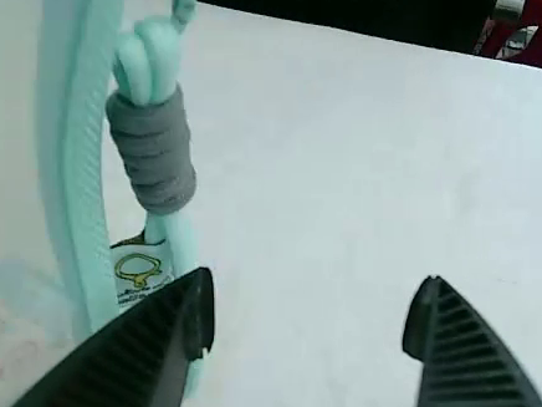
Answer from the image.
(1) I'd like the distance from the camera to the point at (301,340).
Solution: ~238 millimetres
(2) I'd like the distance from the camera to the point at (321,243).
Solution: ~270 millimetres
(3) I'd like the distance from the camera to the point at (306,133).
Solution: ~316 millimetres
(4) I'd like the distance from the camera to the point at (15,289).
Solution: ~244 millimetres
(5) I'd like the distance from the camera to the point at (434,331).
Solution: ~107 millimetres
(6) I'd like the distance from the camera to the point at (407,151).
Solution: ~317 millimetres
